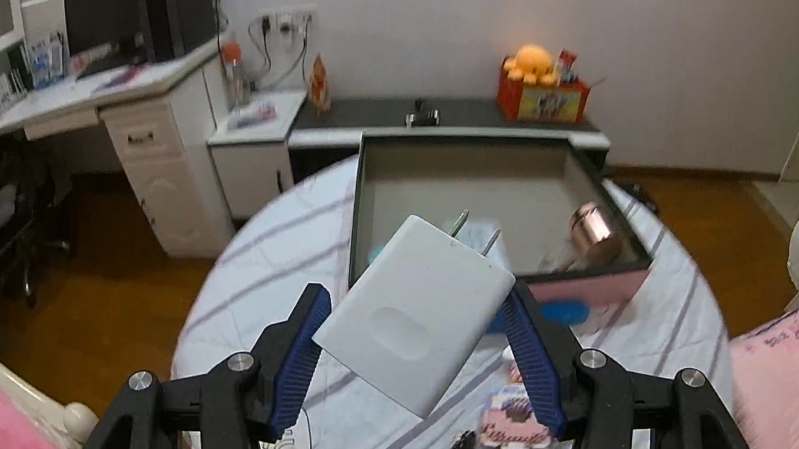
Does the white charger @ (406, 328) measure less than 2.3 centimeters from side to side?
Nope.
